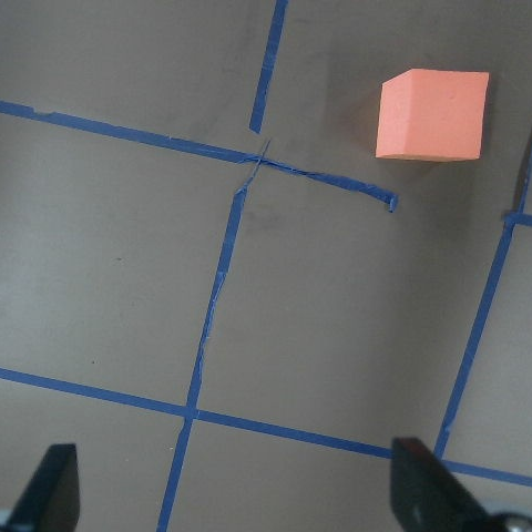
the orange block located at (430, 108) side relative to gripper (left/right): Right
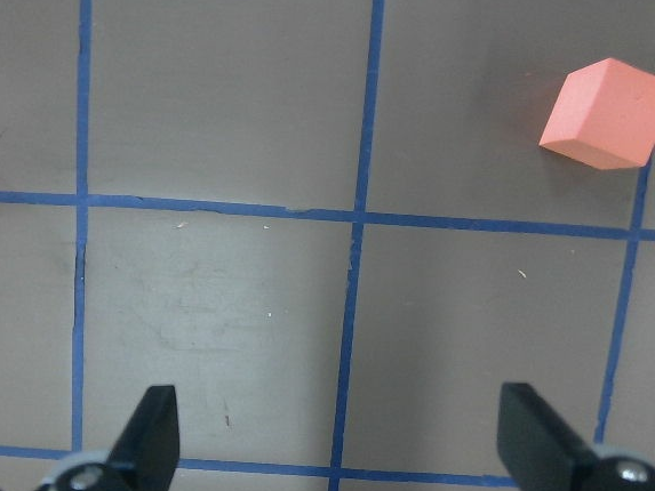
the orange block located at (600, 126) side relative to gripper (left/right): Right
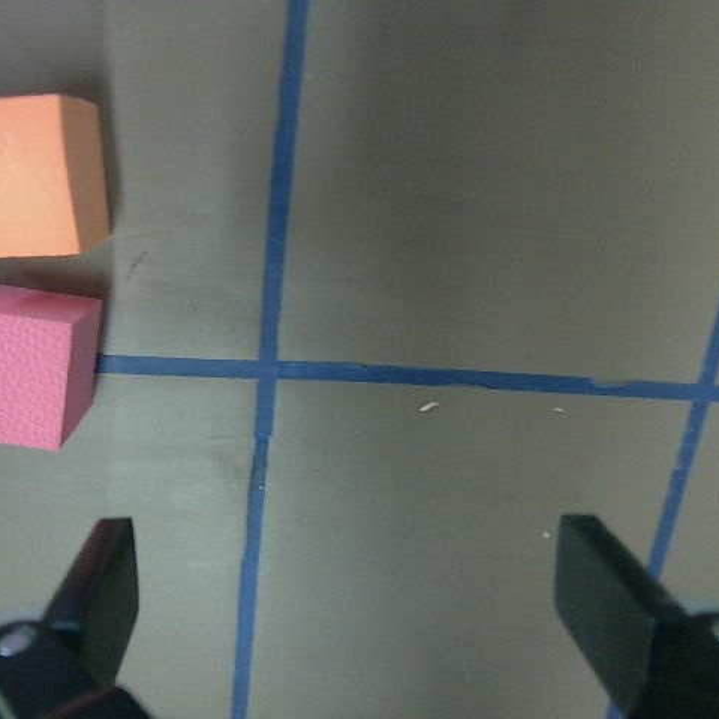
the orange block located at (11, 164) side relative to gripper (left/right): Left
